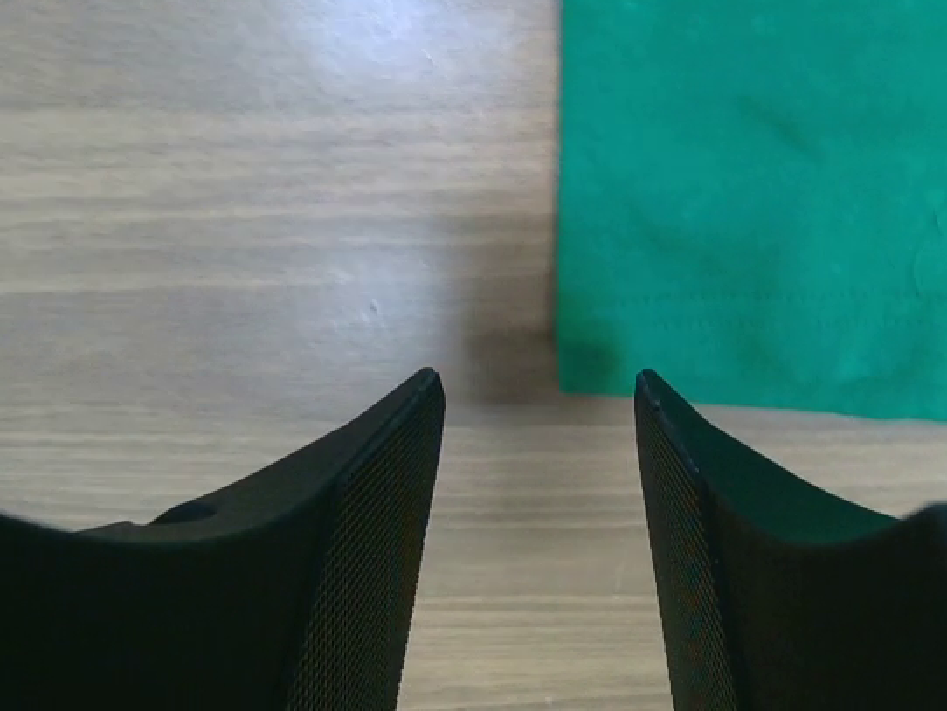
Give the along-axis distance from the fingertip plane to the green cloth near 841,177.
0.034 metres
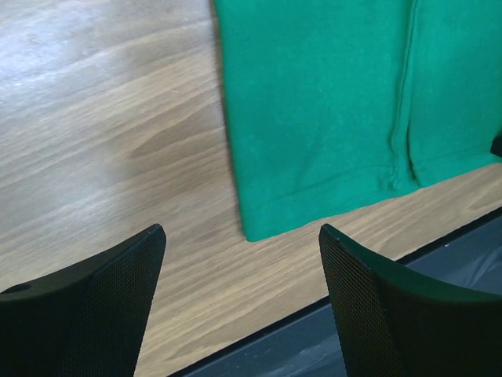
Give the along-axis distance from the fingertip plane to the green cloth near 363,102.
0.098 metres
